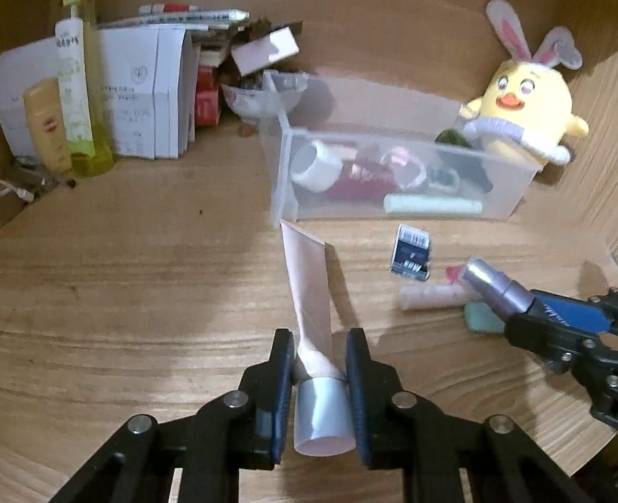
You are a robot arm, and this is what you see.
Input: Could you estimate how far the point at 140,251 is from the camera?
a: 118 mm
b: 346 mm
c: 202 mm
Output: c
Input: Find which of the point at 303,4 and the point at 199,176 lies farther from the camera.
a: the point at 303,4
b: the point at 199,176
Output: a
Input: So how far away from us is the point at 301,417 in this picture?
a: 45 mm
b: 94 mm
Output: b
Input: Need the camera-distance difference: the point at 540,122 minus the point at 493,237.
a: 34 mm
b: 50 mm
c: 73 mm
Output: b
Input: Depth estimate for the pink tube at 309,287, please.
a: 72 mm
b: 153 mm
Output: b
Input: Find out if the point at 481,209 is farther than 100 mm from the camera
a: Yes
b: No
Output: a
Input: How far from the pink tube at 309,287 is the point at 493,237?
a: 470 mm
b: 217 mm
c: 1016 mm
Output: b
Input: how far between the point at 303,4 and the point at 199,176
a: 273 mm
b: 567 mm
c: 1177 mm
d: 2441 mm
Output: a
